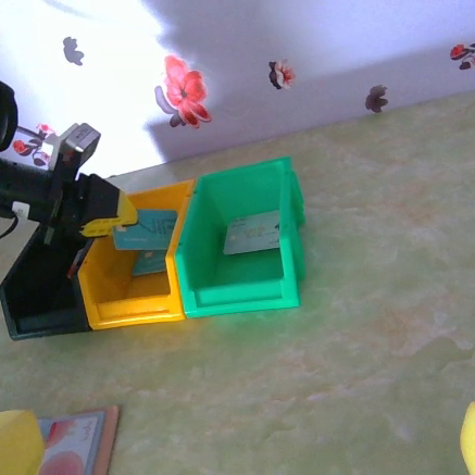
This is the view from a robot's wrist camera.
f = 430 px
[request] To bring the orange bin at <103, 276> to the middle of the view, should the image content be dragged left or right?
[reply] right
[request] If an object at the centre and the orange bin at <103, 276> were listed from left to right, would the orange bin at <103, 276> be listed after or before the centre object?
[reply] before
